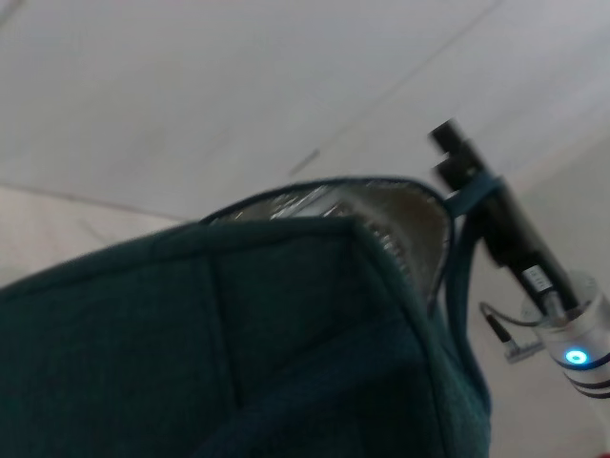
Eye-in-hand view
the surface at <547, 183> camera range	151 centimetres
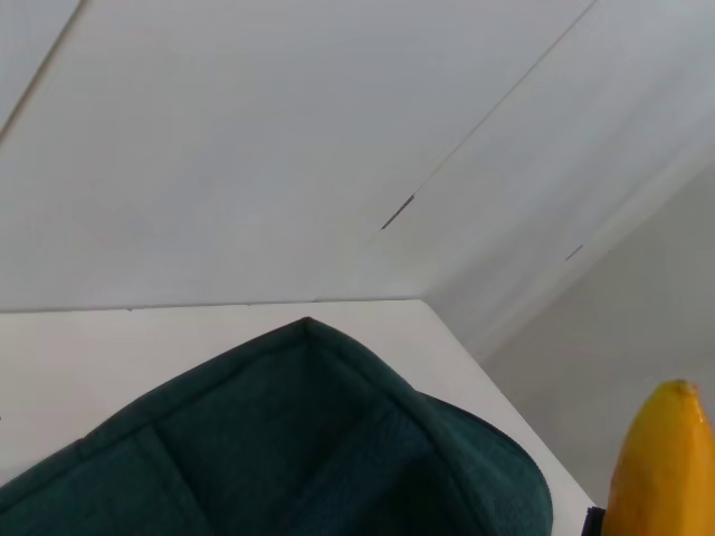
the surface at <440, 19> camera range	42 centimetres
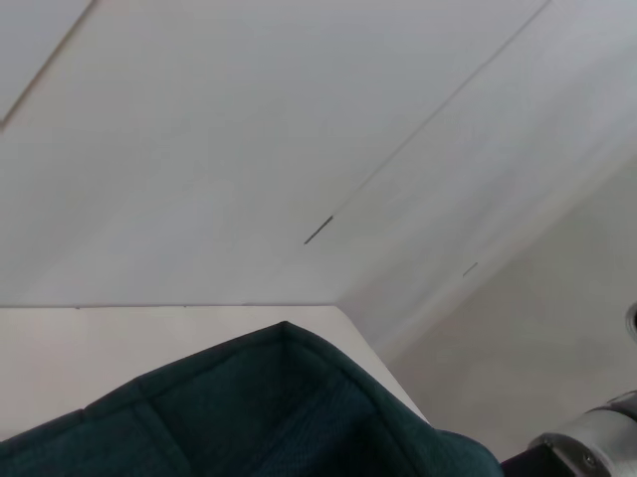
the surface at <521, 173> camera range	93 centimetres
